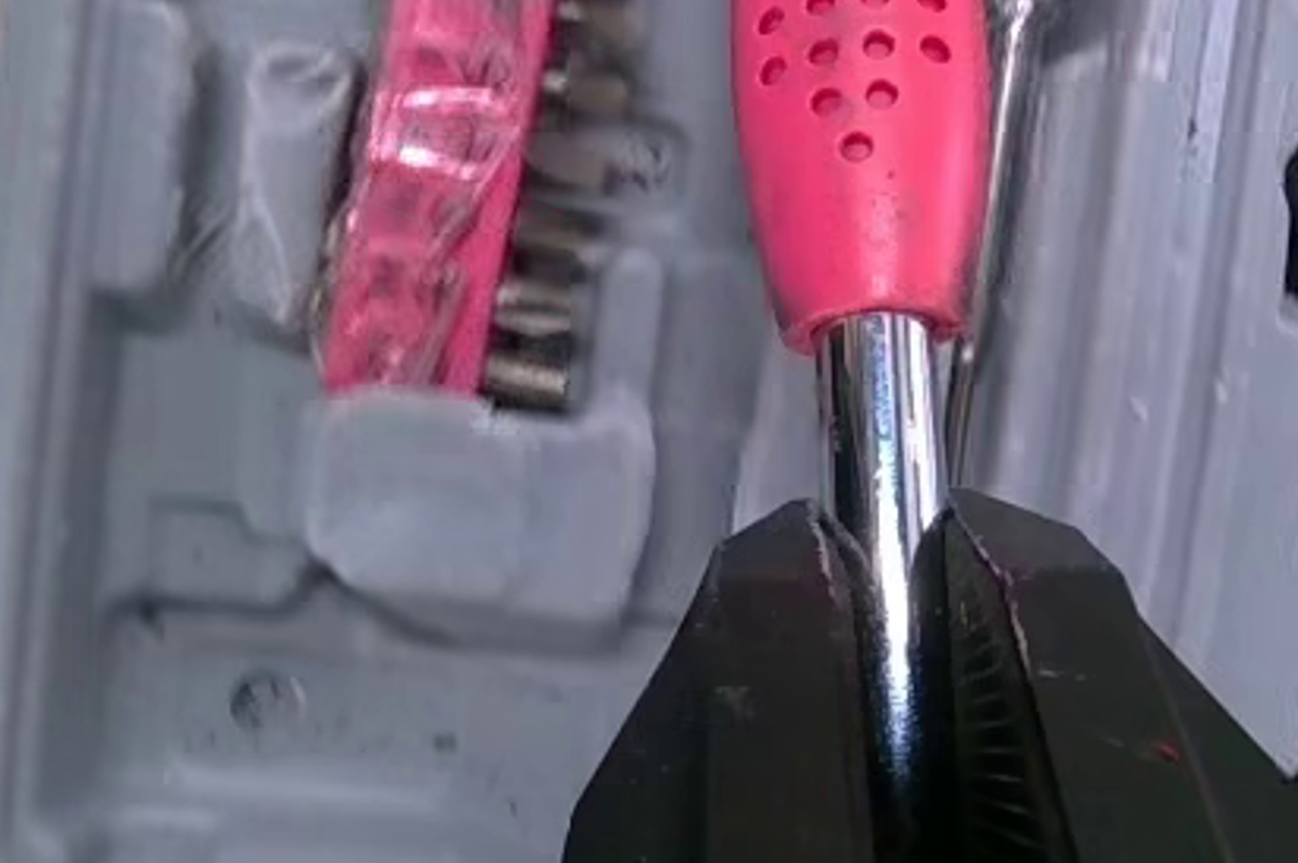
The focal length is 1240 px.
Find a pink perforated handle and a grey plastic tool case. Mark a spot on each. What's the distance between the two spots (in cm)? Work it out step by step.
Pink perforated handle: pixel (858, 48), depth ~ 10.6 cm
Grey plastic tool case: pixel (291, 662), depth ~ 12.5 cm
Gap in the image plane ~ 8.0 cm
Depth gap = 12.5 - 10.6 = 1.9 cm
Total distance = sqrt(gap in the image plane**2 + depth gap**2) = sqrt(8.0**2 + 1.9**2) = 8.2 cm
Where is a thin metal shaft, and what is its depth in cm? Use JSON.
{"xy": [880, 411], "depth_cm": 10.0}
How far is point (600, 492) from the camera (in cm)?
12.7
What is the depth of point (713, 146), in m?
0.13
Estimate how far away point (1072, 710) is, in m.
0.07
